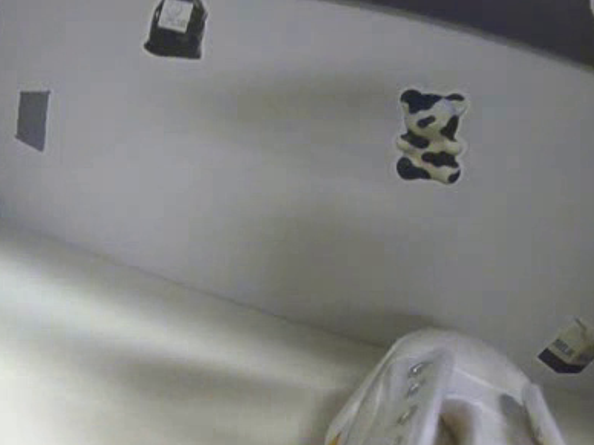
A string stretched from the back wall at 305,136 to the surface at 152,31 would measure 11 cm.
Comparing how far the surface at 531,64 and the back wall at 305,136 are from the camera, the nearer is the surface at 531,64.
How much farther the surface at 316,72 is than the surface at 499,45 from the camera: 3 cm.
